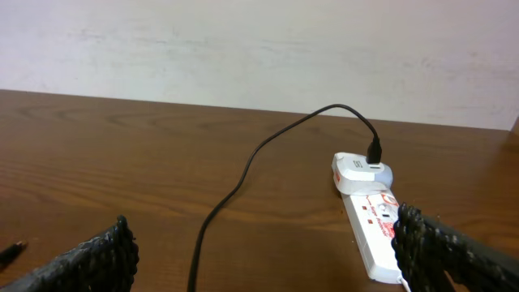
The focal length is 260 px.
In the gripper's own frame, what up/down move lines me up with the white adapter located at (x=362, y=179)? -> Down: 10.3cm.
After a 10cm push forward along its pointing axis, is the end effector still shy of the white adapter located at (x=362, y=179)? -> Yes.
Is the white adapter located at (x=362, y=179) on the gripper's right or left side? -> Right.
